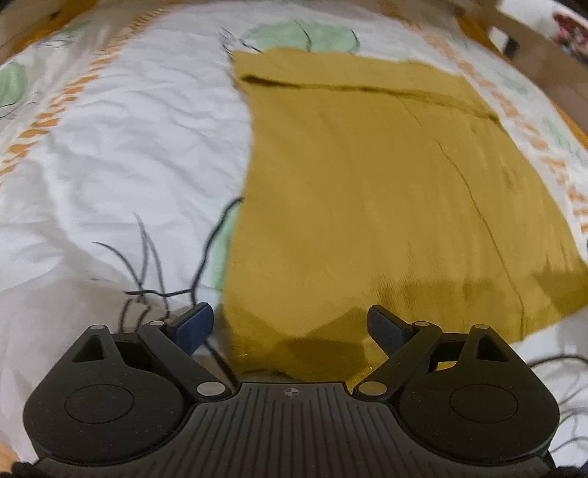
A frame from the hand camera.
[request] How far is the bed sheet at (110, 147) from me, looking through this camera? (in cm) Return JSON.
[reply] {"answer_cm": 21}
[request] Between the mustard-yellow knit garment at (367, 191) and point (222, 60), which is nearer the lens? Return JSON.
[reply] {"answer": "mustard-yellow knit garment at (367, 191)"}
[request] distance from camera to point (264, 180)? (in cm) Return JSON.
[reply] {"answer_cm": 19}
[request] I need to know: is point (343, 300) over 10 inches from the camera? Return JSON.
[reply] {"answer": false}
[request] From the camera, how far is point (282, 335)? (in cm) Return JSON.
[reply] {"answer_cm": 14}
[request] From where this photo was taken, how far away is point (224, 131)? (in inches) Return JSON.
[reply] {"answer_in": 9}
